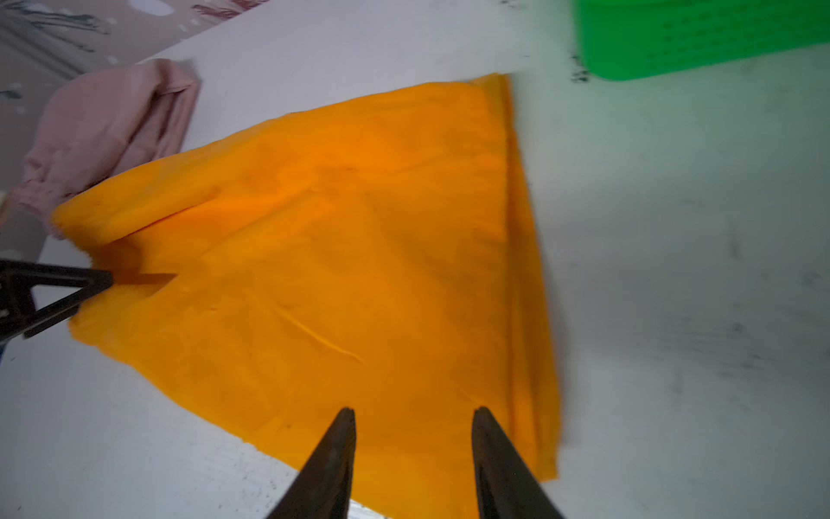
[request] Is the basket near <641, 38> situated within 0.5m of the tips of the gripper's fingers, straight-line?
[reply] Yes.
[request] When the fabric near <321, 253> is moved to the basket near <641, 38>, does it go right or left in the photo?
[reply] Right.
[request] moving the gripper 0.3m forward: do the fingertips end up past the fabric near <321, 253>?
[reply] Yes.
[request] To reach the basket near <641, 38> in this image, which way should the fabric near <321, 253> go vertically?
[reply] Up.
